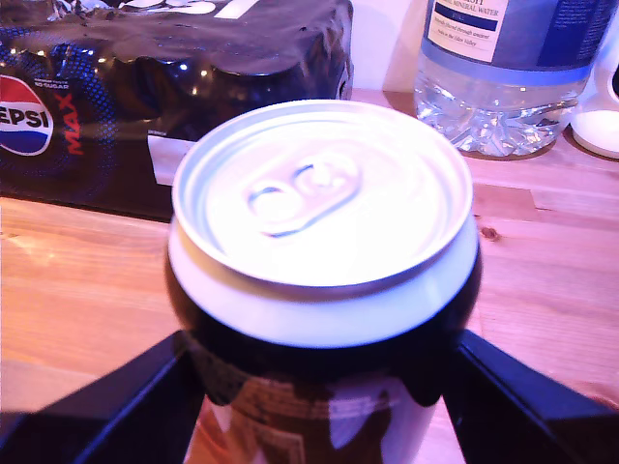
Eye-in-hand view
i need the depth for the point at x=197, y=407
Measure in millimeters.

About 116 millimeters.

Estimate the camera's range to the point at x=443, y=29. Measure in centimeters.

About 36.7 centimeters.

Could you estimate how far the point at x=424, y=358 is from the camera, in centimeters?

About 7.5 centimeters.

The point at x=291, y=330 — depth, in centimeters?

About 7.2 centimeters.

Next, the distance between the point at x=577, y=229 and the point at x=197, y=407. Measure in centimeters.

About 32.2 centimeters.

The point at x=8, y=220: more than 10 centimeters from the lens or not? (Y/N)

Y.

